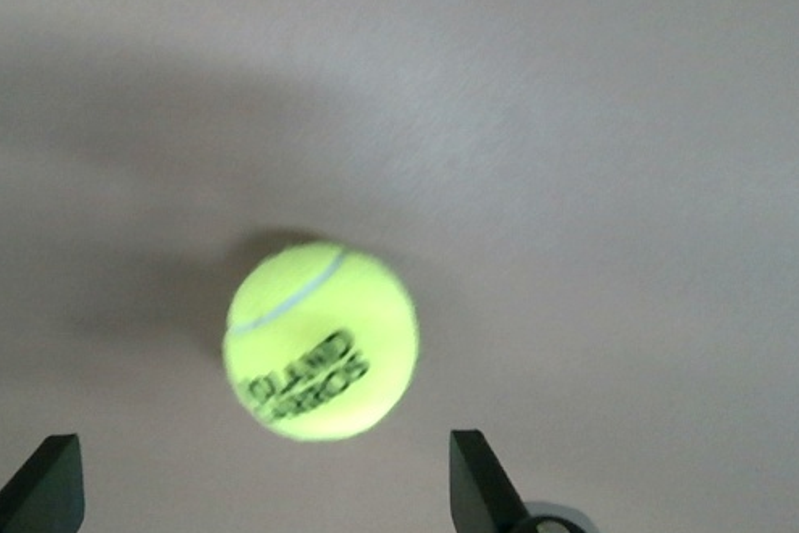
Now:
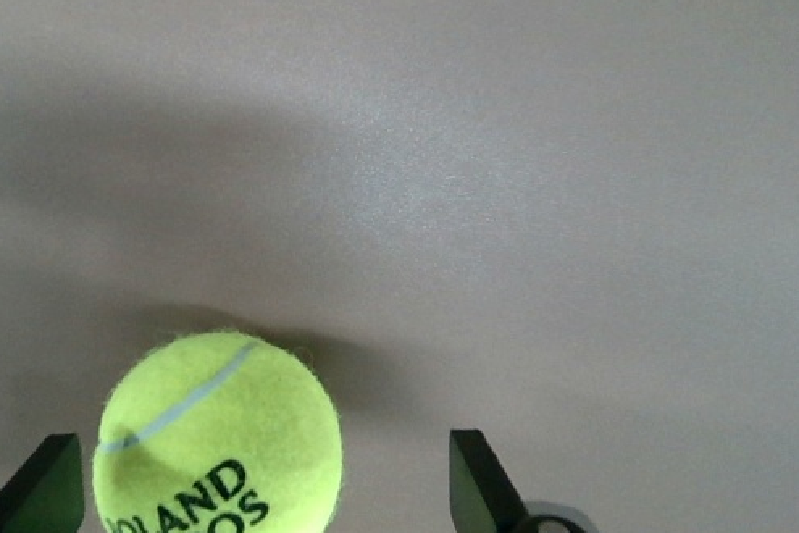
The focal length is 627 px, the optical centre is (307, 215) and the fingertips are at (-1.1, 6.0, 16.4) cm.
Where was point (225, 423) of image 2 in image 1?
[333, 306]
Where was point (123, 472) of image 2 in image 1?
[256, 344]
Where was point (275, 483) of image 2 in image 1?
[371, 351]
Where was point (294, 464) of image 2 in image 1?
[384, 338]
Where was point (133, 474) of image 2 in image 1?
[264, 344]
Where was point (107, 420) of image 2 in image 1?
[237, 310]
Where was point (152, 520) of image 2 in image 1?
[280, 378]
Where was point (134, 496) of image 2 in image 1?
[266, 361]
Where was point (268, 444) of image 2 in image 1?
[366, 323]
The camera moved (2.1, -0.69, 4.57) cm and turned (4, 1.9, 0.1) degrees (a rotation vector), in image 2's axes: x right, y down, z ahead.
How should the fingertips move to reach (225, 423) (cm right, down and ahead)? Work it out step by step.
Same point in image 1: (333, 306)
Lens distortion: small
Without the rotation = (333, 306) rotated by (-4, -1.9, -0.1) degrees = (313, 351)
Disparity in x = 313 - 225 = 88 px
Pixels from centre = 313 - 307 = 6 px
Depth = (focal length * move right - pixels from centre * move ahead) / disparity = (627 * 2.1 - 6 * 4.57) / 88 = (1316.7 - 27.42) / 88 = 1289.28 / 88 = 14.7 cm
Right of the camera = (x - centre x) * depth / focal length = (225 - 307) * 14.7 / 627 = -1.9 cm
Down from the camera = (y - centre y) * depth / focal length = (423 - 215) * 14.7 / 627 = 4.9 cm
From the fingertips = (right, down, depth) - fingertips = (-1.9, 4.9, 14.7) - (-1.1, 6.0, 16.4) = (-0.8, -1.1, -1.7) cm
Would the fingertips close on that exact spot? maybe
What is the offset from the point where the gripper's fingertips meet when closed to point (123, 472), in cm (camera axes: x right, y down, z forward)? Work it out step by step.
Same point in image 1: (256, 344)
Lens distortion: small
Without the rotation = (256, 344) rotated by (-4, -1.9, -0.1) degrees = (234, 391)
Disparity in x = 234 - 123 = 111 px
Pixels from centre = 234 - 307 = -73 px
Depth = (focal length * move right - pixels from centre * move ahead) / disparity = (627 * 2.1 - (-73) * 4.57) / 111 = (1316.7 - (-333.61)) / 111 = 1650.31 / 111 = 14.9 cm
Right of the camera = (x - centre x) * depth / focal length = (123 - 307) * 14.9 / 627 = -4.4 cm
Down from the camera = (y - centre y) * depth / focal length = (472 - 215) * 14.9 / 627 = 6.1 cm
From the fingertips = (right, down, depth) - fingertips = (-4.4, 6.1, 14.9) - (-1.1, 6.0, 16.4) = (-3.3, 0.1, -1.5) cm
Would the fingertips close on that exact spot? maybe
